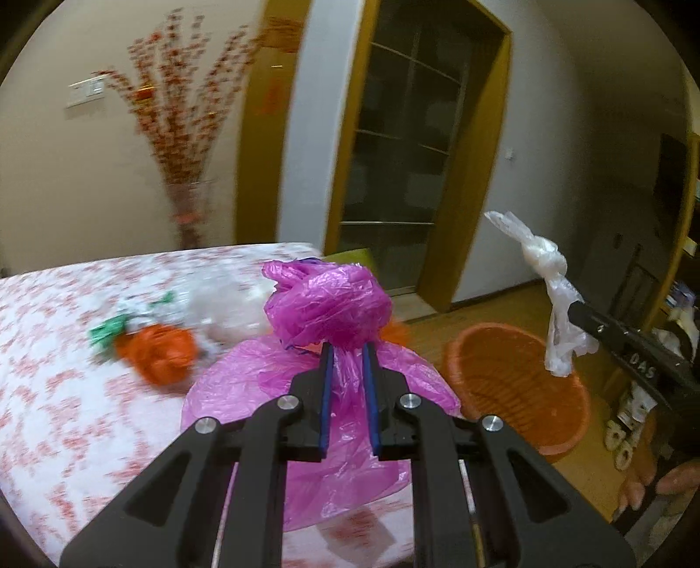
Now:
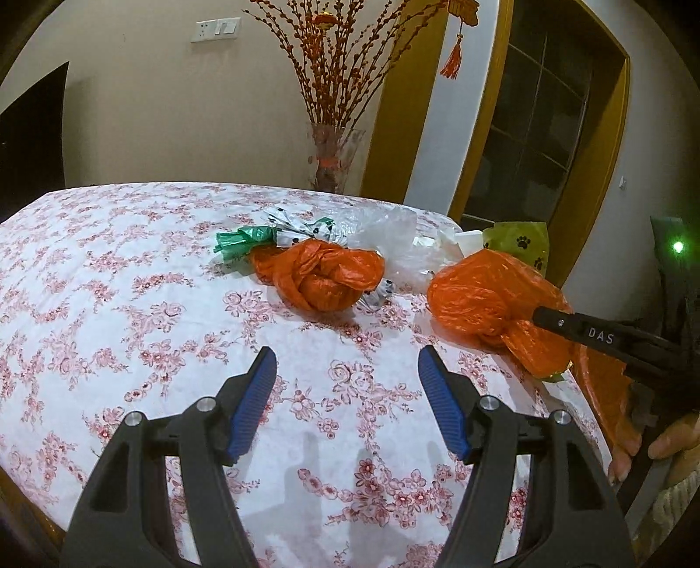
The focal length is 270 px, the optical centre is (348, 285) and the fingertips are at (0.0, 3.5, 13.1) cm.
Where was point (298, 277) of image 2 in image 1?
[143, 362]
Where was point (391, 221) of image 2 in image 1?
[215, 288]
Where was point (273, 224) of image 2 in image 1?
[125, 313]
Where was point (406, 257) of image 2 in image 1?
[233, 316]
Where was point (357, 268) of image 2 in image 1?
[178, 348]
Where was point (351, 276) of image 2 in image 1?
[174, 356]
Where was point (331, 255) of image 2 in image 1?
[160, 340]
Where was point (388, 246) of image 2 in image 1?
[214, 312]
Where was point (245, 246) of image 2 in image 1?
[110, 337]
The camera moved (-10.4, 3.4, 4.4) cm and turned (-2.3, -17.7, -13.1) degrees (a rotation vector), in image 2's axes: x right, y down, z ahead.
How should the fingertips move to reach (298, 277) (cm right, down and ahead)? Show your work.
Same point in image 1: (143, 362)
Lens distortion: too large to triangulate
Depth ≈ 21.6 cm
Right of the camera = (x - centre x) * depth / focal length = (298 - 348) * 21.6 / 270 = -4.0 cm
Down from the camera = (y - centre y) * depth / focal length = (277 - 285) * 21.6 / 270 = -0.6 cm
From the fingertips = (right, down, depth) - fingertips = (-4.0, -0.6, 21.6) - (0.0, 3.5, 13.1) = (-4.0, -4.1, 8.5) cm
Between the fingers? no
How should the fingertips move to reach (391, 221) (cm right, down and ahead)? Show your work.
Same point in image 1: (215, 288)
Lens distortion: too large to triangulate
Depth ≈ 27.1 cm
Right of the camera ≈ 4.4 cm
Down from the camera ≈ -6.7 cm
From the fingertips = (right, down, depth) - fingertips = (4.4, -6.7, 27.1) - (0.0, 3.5, 13.1) = (4.4, -10.2, 14.0) cm
Between the fingers? no
